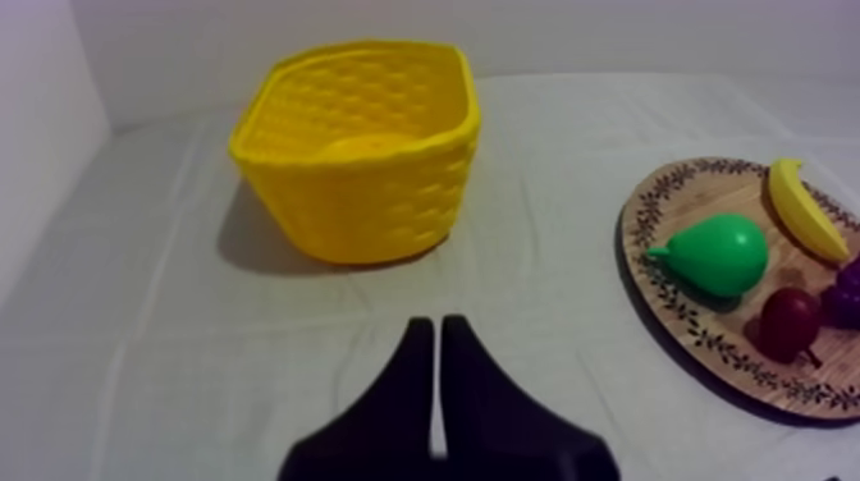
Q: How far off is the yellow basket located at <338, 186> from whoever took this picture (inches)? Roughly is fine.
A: About 13 inches.
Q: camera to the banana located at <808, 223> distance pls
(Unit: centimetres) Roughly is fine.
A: About 38 centimetres.
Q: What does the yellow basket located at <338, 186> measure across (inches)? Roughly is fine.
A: About 7 inches.
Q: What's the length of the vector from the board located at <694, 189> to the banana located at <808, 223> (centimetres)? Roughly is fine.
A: About 13 centimetres.
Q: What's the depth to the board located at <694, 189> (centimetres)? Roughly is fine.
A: About 45 centimetres.
